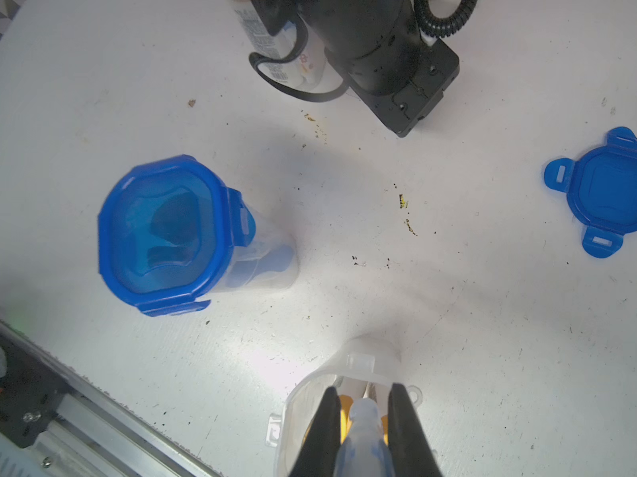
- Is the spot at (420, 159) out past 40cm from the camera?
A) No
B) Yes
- A)
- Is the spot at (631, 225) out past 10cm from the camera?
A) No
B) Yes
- B)
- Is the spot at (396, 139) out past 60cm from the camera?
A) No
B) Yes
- A)
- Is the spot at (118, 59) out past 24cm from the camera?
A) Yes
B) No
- A)
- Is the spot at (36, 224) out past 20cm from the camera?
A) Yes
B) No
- A)
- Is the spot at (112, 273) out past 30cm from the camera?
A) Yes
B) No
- B)
